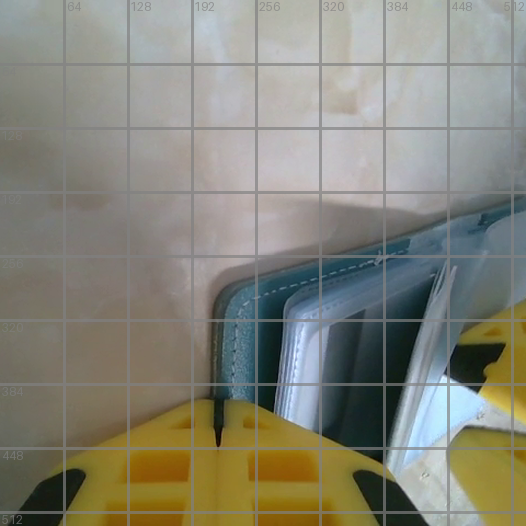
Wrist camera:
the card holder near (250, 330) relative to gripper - Right by 0.006m / up by 0.022m / forward by 0.004m
